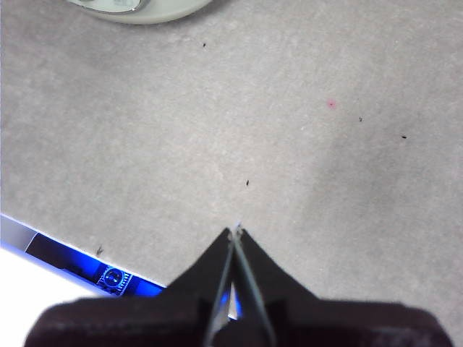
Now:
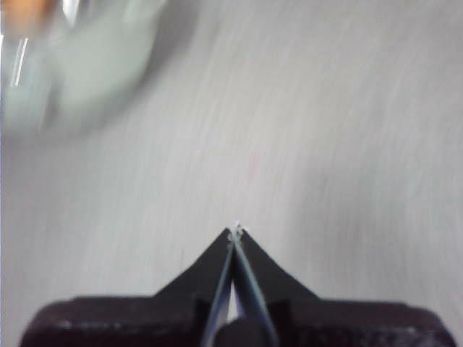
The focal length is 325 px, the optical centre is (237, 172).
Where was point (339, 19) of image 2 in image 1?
out of view
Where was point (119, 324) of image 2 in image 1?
on the gripper
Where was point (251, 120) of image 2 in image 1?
[343, 50]
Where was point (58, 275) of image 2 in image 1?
[137, 175]
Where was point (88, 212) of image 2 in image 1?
[167, 120]
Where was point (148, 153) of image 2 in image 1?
[230, 69]
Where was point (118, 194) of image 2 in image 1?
[196, 107]
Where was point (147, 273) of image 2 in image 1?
[217, 189]
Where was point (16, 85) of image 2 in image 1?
out of view
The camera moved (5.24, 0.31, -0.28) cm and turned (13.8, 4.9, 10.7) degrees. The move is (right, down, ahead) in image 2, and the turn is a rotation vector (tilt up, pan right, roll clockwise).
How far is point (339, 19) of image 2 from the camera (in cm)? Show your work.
Same point in image 1: out of view, so can't triangulate
Depth ≈ 51.9 cm
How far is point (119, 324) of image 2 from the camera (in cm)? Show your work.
Same point in image 1: it moves with the camera, so can't triangulate
Depth ≈ 5.2 cm
